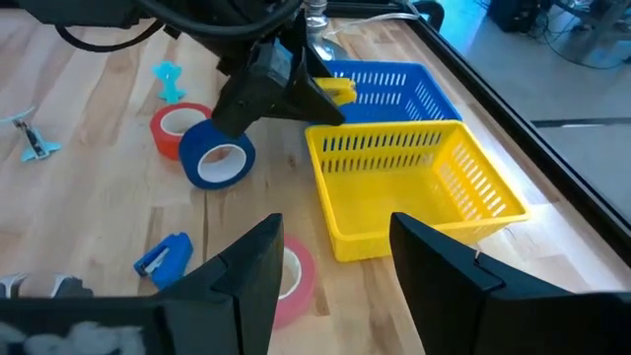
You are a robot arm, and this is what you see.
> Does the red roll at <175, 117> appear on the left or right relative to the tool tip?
Left
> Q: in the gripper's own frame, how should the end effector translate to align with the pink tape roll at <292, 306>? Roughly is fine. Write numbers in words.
Left: two centimetres, down: nine centimetres
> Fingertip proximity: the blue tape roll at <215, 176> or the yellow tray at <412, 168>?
The blue tape roll
